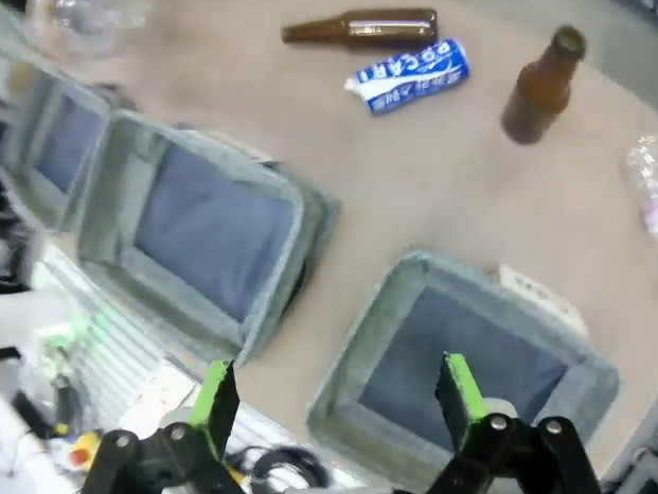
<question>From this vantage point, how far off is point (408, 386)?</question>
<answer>Estimated at 0.410 metres.</answer>
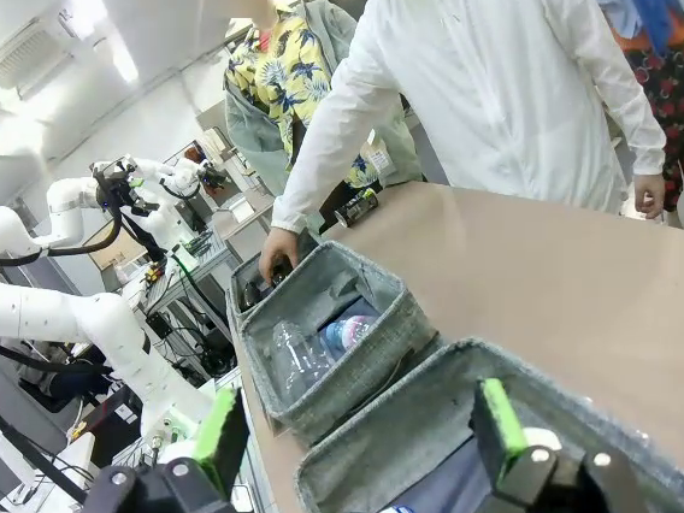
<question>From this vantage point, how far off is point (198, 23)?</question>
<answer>Estimated at 3.986 metres.</answer>
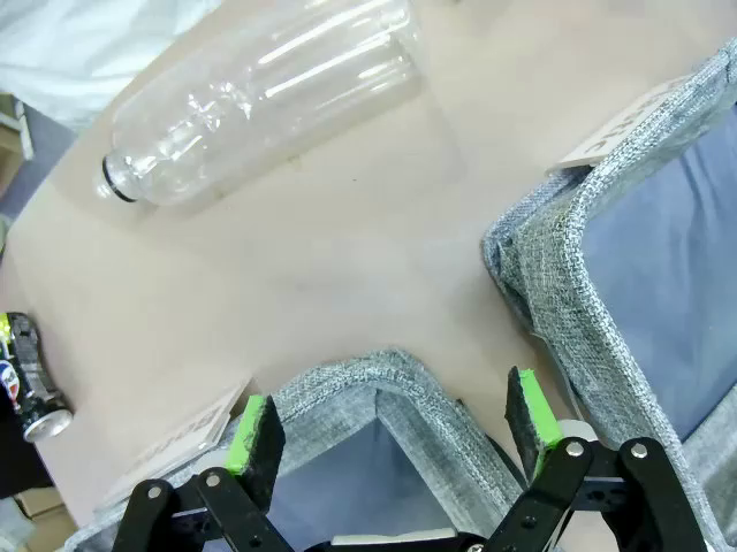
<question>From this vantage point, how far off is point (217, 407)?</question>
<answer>Estimated at 0.246 metres.</answer>
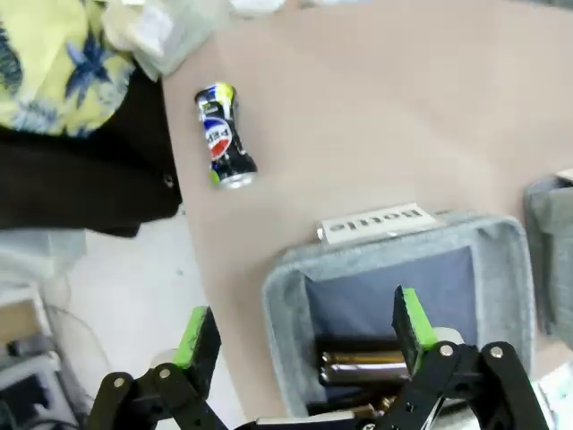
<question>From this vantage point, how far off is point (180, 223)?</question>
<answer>Estimated at 1.268 metres.</answer>
